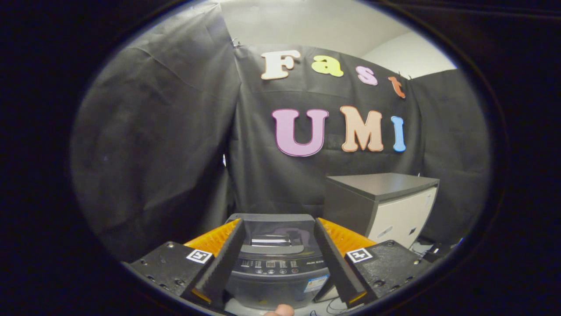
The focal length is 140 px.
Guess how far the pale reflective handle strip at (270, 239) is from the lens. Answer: Around 16.9 in.
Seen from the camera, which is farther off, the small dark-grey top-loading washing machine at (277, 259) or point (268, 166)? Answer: Point (268, 166).
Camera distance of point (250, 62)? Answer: Around 25.4 in.
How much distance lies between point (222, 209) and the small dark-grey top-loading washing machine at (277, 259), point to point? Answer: Around 14.1 in.
